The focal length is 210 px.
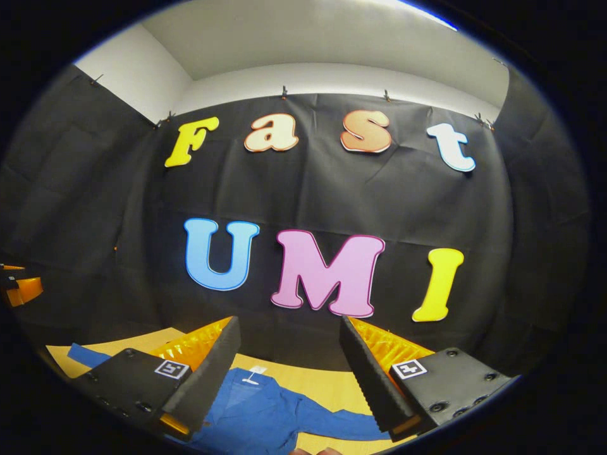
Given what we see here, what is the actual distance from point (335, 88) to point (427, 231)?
0.907 m

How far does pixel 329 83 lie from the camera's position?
0.833m

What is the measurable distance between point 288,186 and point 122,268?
0.922m

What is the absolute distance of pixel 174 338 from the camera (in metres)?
0.641

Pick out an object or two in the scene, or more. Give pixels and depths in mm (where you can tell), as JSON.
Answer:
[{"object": "sleeve", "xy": [341, 424]}, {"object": "small white tag", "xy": [258, 370], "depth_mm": 566}]

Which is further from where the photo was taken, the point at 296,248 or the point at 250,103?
the point at 250,103

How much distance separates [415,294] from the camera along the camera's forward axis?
0.571 meters

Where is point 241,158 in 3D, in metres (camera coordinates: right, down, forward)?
(-0.247, -0.322, 0.750)

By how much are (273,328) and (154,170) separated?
3.481 feet

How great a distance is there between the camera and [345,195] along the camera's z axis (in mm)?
659

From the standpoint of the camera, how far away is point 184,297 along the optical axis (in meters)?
0.719

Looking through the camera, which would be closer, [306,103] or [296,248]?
[296,248]

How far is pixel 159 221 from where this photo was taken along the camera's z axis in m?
0.786

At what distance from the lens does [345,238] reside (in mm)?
640

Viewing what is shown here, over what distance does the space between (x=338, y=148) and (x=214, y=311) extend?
869mm

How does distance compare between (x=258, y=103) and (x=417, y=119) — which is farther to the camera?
(x=258, y=103)

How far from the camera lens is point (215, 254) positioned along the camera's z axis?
0.711 metres

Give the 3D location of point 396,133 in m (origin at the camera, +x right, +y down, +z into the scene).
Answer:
(0.377, -0.423, 0.666)
